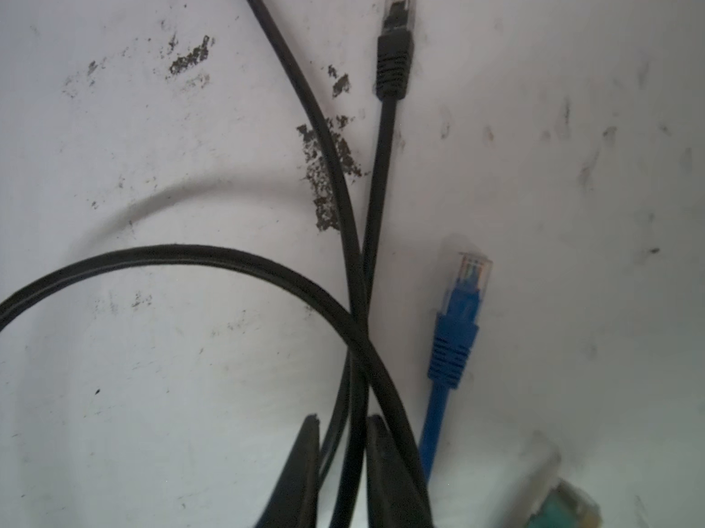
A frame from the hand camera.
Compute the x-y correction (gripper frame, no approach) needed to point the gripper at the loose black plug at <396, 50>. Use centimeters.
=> right by 2.3 cm, up by 10.1 cm
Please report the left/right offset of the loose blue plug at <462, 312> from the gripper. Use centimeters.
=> right by 4.5 cm
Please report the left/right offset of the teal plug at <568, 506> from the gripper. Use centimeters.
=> right by 7.5 cm
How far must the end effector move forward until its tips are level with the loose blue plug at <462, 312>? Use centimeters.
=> 2.8 cm
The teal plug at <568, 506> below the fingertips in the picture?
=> yes
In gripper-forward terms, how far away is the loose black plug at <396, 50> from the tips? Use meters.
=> 0.081 m
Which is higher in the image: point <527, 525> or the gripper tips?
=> the gripper tips
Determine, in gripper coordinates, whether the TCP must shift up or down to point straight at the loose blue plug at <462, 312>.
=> up
